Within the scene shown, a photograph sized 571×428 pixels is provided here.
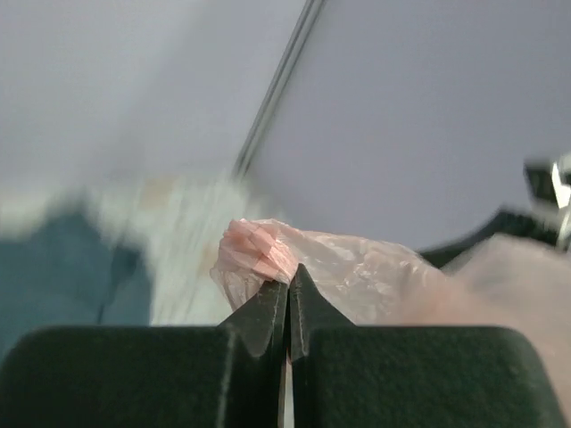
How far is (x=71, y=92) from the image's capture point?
0.616 m

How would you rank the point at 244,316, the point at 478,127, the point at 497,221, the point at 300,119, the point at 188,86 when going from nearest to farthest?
the point at 244,316 < the point at 497,221 < the point at 478,127 < the point at 188,86 < the point at 300,119

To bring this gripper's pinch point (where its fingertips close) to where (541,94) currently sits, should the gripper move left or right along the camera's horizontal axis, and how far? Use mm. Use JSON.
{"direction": "right", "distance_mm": 411}

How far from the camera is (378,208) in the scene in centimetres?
83.5

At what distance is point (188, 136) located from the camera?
0.862 metres

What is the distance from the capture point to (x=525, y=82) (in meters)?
0.613

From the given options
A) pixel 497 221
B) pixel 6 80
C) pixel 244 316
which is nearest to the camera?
pixel 244 316

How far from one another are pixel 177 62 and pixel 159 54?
0.043 m

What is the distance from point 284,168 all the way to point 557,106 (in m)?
0.585

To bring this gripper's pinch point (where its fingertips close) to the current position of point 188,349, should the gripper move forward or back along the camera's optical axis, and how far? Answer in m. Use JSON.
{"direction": "back", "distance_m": 0.116}

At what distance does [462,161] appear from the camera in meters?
0.703

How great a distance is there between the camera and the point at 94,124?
68.0 cm

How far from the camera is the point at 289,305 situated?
10.2 cm

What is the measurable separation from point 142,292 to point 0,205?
27.9cm

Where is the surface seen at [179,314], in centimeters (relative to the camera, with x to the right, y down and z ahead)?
(-17.0, 16.2, 62.0)

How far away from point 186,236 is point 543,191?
1.979 ft

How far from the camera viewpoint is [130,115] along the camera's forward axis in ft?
2.361

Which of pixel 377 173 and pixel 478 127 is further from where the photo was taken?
pixel 377 173

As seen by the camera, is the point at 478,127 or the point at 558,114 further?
the point at 478,127

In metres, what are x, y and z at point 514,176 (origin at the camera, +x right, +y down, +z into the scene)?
(0.399, -0.066, 0.653)

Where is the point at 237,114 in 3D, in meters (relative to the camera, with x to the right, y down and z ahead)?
(-0.114, -0.238, 0.924)

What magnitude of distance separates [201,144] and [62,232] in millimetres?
388

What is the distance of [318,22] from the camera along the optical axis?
0.828m

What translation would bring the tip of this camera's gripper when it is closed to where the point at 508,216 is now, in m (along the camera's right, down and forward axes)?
(0.189, -0.018, 0.173)

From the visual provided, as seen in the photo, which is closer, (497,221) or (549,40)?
(497,221)

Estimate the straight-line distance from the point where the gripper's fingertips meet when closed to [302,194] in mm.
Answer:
816

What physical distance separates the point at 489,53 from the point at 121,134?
674mm
